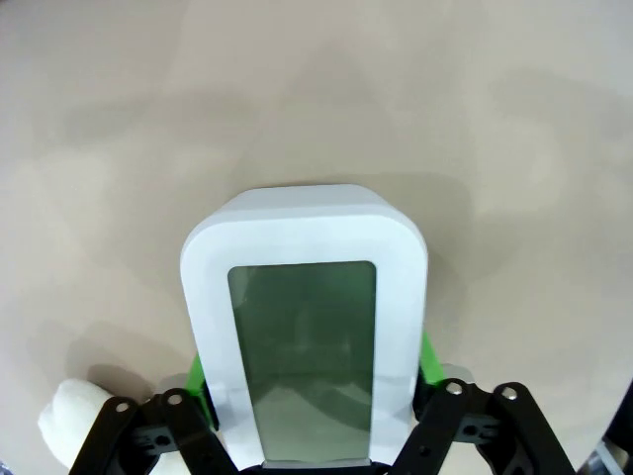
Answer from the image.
[request] From where the camera sits, does pixel column 357, row 375 lie nearer than pixel column 440, row 192? Reply YES or NO.
[reply] YES
[request] What's the distance from my viewpoint to pixel column 534, row 323? No need to be exact.
[reply] 6 inches
[request] Range to pixel column 116, row 84? No need to be exact.
[reply] 5 inches
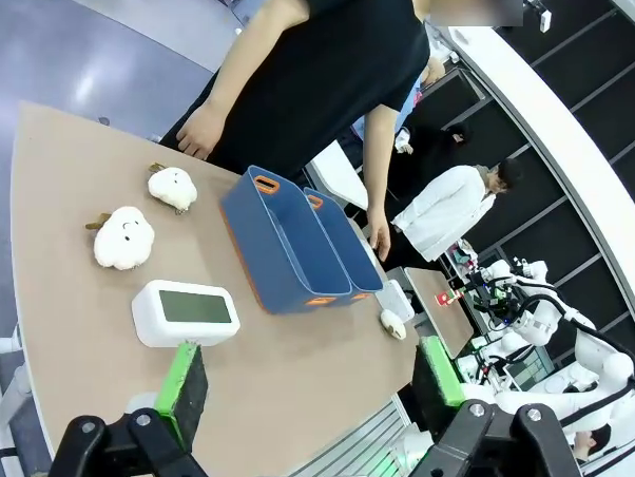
[request] From where the camera sits, does pixel column 58, row 139 lie nearer than pixel column 374, row 3? Reply YES or NO.
[reply] YES
[request] What's the distance from my viewpoint to pixel column 268, row 8? No need to be exact.
[reply] 25 inches
[request] Range to pixel column 528, row 145? No need to be exact.
[reply] 162 inches
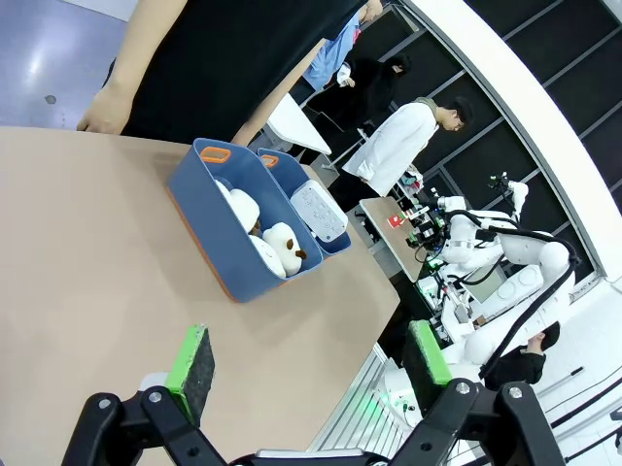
[request] From where the camera sits, does pixel column 186, row 146 lie nearer than pixel column 487, row 16? Reply YES or NO.
[reply] YES
[request] What's the distance from my viewpoint to pixel column 198, row 436? No need to be exact.
[reply] 3 inches
[request] Range to pixel column 167, row 277? No need to be exact.
[reply] 18 inches
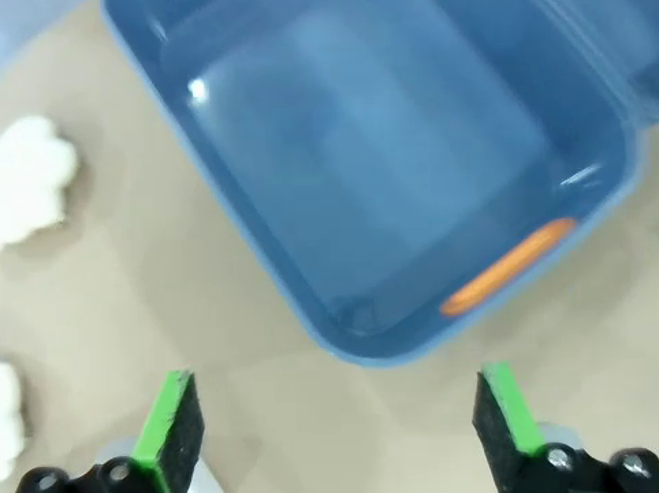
[request] What's the distance from my viewpoint to pixel column 648, row 176? No need to be exact.
[reply] 12 inches
[request] Range to pixel column 499, row 139? No need to be exact.
[reply] 12 inches
